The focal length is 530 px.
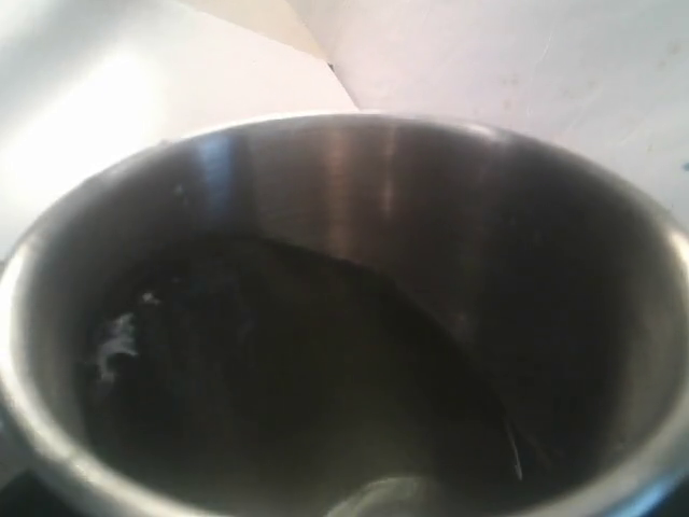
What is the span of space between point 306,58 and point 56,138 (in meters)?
0.718

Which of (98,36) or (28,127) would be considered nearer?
(28,127)

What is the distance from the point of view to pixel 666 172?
0.490 m

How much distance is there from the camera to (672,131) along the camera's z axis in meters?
0.491

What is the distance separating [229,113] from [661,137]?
1.605 ft

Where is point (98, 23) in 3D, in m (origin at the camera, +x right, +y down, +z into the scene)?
(-0.320, -0.277, 0.699)

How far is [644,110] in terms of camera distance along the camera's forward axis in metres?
0.514

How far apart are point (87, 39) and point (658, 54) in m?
0.623

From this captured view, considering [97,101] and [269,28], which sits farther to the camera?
[269,28]

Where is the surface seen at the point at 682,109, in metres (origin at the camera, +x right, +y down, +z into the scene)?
(0.307, -0.114, 0.486)

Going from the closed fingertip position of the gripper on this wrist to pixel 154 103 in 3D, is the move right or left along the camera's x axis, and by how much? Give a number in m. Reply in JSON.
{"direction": "left", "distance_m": 0.216}

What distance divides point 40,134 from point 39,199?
9.3 cm

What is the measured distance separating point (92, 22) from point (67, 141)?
0.303m

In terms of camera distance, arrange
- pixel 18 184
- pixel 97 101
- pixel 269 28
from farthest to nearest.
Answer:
pixel 269 28 > pixel 97 101 > pixel 18 184

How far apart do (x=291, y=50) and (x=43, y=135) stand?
0.708 metres

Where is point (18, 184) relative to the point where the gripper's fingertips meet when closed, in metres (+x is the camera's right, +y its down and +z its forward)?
(-0.243, -0.071, 0.278)

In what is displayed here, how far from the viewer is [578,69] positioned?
57.4 cm

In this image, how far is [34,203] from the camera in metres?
0.392

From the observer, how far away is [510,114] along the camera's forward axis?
0.641 meters

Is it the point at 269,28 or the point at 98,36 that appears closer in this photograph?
the point at 98,36

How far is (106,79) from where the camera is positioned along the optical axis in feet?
1.939

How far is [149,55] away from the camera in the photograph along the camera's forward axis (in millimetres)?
704

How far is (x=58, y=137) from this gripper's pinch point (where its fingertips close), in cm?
44.4

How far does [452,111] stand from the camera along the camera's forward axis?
2.370ft

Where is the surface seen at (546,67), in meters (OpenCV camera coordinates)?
(0.231, -0.191, 0.608)

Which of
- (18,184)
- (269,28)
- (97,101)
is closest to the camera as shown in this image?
(18,184)
